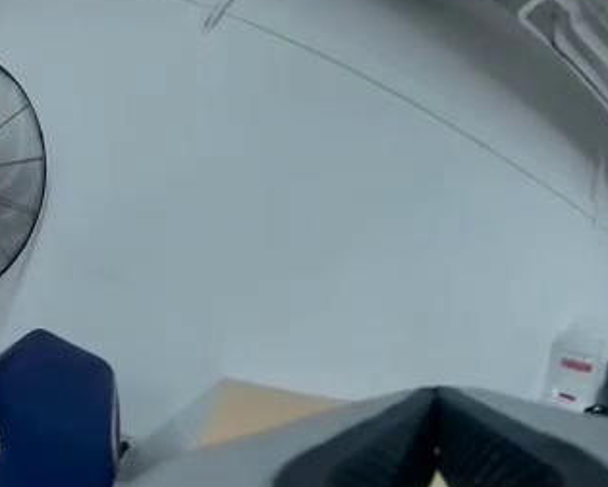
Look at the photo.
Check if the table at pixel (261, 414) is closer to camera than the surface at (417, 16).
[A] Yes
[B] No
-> A
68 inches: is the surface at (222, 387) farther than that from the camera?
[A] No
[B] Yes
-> A
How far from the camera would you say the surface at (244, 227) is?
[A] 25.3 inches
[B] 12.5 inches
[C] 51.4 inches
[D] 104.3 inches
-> C
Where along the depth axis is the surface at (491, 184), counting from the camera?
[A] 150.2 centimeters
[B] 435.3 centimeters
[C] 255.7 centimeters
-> A
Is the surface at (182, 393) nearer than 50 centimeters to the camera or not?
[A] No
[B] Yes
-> A
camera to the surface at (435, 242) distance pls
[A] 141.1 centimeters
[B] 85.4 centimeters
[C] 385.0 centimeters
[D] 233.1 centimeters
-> A
